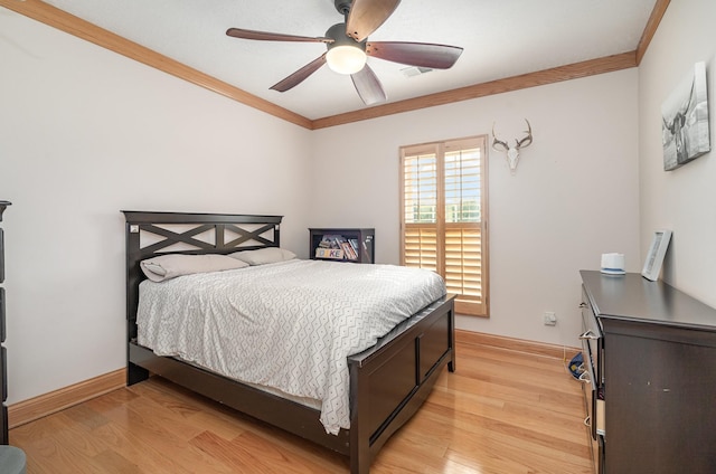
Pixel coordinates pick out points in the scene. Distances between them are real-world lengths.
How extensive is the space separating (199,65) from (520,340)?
156 inches

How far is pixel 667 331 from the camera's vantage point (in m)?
1.19

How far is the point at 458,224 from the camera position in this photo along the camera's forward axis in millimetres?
3551

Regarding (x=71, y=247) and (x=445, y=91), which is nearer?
(x=71, y=247)

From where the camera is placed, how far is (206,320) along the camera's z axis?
210cm

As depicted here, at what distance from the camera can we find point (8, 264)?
6.77 feet

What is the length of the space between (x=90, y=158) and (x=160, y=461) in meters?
2.09

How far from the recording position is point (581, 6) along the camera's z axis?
2223 mm

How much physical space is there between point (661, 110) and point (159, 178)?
12.1ft

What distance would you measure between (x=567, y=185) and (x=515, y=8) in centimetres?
159

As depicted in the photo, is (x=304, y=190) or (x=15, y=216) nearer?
(x=15, y=216)

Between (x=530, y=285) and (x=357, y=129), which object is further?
(x=357, y=129)

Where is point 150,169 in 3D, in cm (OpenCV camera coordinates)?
(-174, -57, 281)

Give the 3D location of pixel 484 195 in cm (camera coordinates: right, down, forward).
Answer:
(129, -43, 341)

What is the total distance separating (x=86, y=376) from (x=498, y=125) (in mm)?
4094

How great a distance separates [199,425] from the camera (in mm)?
2080

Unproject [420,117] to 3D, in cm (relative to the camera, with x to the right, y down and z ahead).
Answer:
(71, -136, 381)

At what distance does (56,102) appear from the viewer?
7.48 ft

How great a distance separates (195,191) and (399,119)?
2.38 m

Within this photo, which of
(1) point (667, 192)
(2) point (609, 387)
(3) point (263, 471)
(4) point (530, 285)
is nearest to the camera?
(2) point (609, 387)

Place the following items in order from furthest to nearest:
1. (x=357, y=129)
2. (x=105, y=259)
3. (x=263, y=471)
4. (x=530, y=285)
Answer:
(x=357, y=129), (x=530, y=285), (x=105, y=259), (x=263, y=471)

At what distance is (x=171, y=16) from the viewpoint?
7.60 ft

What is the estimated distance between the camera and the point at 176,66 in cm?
295
